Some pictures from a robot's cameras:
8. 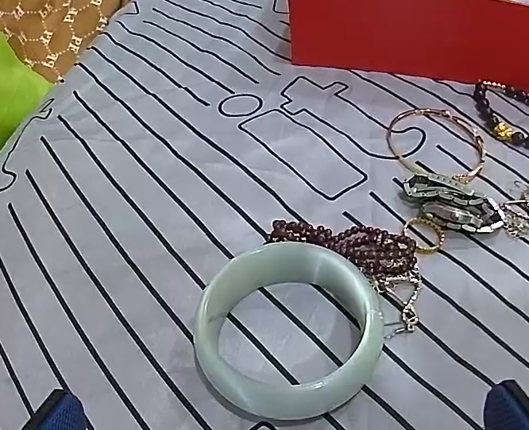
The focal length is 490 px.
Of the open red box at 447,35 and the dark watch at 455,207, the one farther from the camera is the open red box.
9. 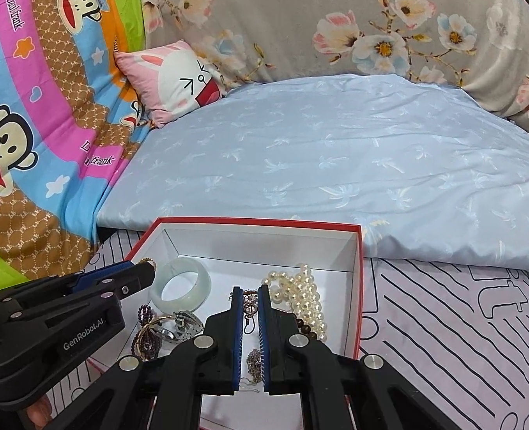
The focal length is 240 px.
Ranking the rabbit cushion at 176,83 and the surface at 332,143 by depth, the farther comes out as the rabbit cushion at 176,83.
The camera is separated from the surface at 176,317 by 21.5 cm.
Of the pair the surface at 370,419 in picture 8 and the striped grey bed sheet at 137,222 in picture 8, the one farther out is the striped grey bed sheet at 137,222 in picture 8.
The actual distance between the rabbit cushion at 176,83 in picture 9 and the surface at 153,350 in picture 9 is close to 83.4 cm.
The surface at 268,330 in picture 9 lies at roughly 8.4 cm from the camera.
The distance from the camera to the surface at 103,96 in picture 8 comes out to 31.3 cm.
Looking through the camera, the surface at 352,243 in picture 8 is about 21.3 cm away.
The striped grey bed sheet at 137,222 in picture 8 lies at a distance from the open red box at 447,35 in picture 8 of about 21.7 cm.
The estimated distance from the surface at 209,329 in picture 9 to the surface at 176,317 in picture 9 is 15.7 cm.
